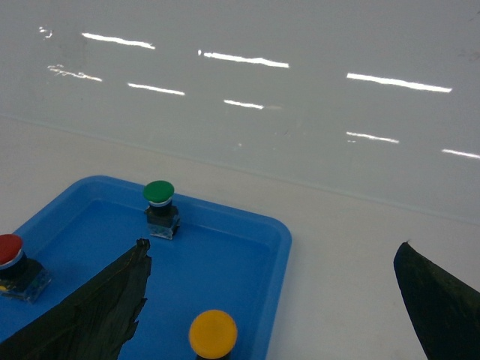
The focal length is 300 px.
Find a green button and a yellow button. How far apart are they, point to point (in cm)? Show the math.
Green button: pixel (157, 191), depth ≈ 36.6 cm
Yellow button: pixel (212, 335), depth ≈ 23.9 cm
Difference in the image plane ≈ 13.9 cm
Depth difference = 36.6 - 23.9 = 12.7 cm
Straight-line distance = sqrt(difference in the image plane^2 + depth difference^2) = sqrt(13.9^2 + 12.7^2) = 18.8 cm
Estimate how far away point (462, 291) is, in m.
0.07
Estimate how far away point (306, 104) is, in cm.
50.2
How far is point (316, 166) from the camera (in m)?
0.53
